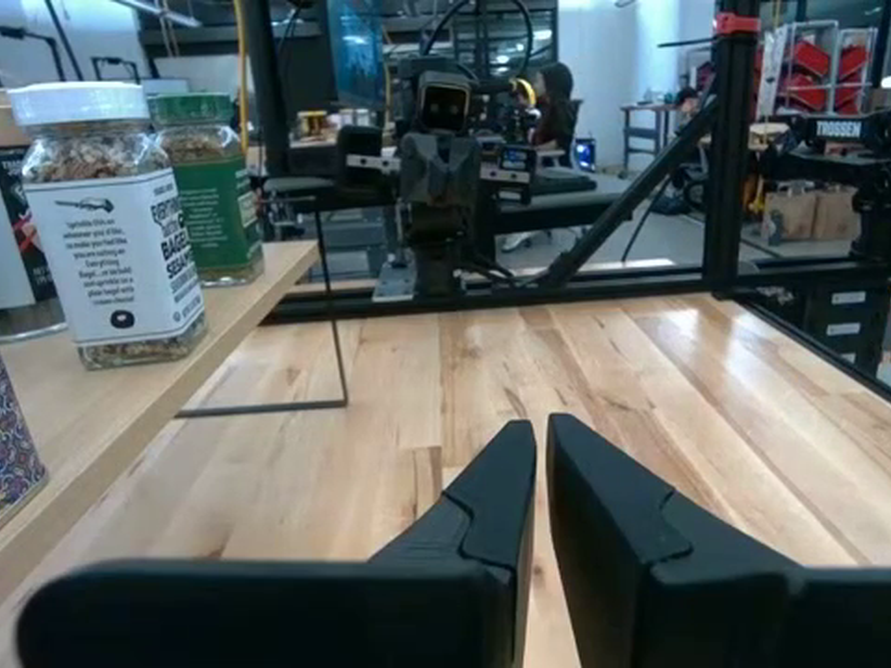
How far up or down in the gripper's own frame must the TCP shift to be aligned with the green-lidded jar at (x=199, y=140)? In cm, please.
Shift 4.6 cm up.
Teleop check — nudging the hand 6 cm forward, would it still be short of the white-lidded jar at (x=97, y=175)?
Yes
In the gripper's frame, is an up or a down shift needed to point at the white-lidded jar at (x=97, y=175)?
Shift up.
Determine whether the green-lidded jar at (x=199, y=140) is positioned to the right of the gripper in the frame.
No
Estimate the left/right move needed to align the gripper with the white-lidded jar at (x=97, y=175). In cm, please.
Looks like 15.6 cm to the left.
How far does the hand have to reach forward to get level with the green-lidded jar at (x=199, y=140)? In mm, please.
I'd say 274 mm.
